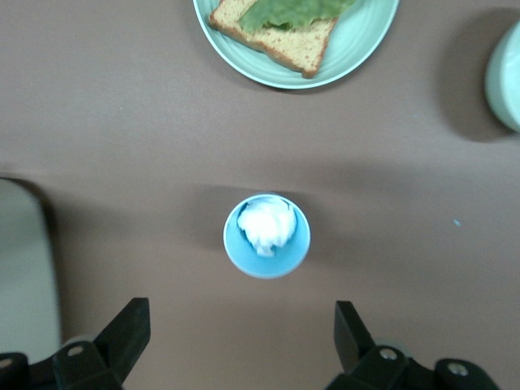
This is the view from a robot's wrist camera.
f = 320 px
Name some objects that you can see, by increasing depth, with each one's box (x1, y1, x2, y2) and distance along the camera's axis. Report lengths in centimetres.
small blue bowl: [223, 193, 310, 279], 30.5 cm
bread slice: [209, 0, 337, 78], 30.6 cm
light green plate: [193, 0, 399, 89], 31.6 cm
white cream dollop: [237, 197, 297, 257], 31.8 cm

